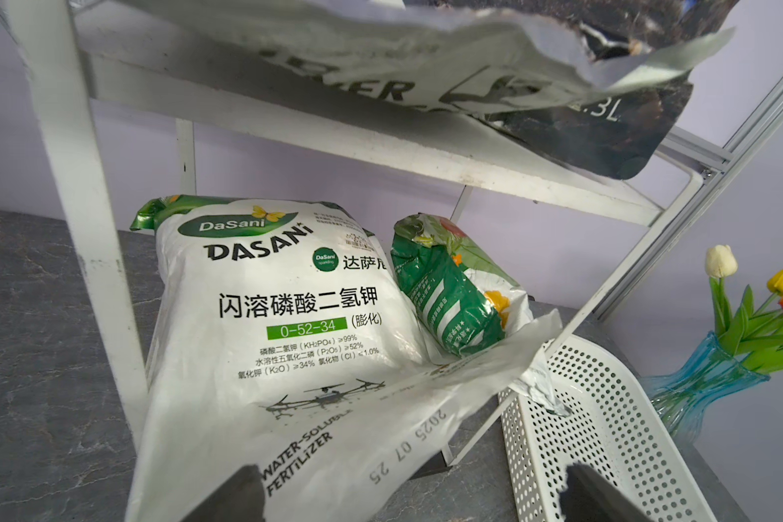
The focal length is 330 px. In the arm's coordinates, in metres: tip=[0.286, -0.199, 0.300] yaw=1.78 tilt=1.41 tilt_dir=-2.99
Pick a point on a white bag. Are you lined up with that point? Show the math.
White bag: pixel (291, 319)
Where the gripper would land if lowered vertically: below the picture
Offset right in the picture ≈ -0.057 m
Offset up in the picture ≈ 0.118 m
Picture right, in the arm's axes = (cos(yaw), sin(yaw)) = (cos(1.78), sin(1.78)) = (-0.208, 0.978)
Picture up, in the arm's axes = (-sin(yaw), cos(yaw)) = (-0.978, -0.208)
Move = offset right · picture right + offset up · picture up = -0.057 · (-0.208, 0.978) + 0.118 · (-0.978, -0.208) = (-0.104, -0.080) m
Goal = tip + move = (0.286, -0.199) + (-0.104, -0.080) = (0.182, -0.279) m
Distance to move = √((-0.104)² + (-0.080)²) = 0.131 m
Lined up (within 0.02 m)? 0.131 ≥ 0.02, so no
